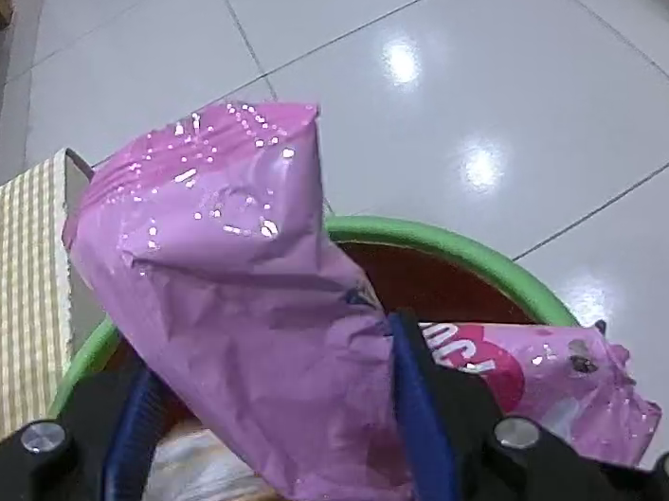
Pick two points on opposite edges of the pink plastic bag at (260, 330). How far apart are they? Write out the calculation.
Real span ≈ 4.2 cm
Opposite edges: (150, 367), (375, 293)
Span in pixels = √((375 − 150)² + (367 − 293)²) = 237 px
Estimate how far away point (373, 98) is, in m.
1.01
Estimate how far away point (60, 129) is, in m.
1.33
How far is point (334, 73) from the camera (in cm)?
108.4
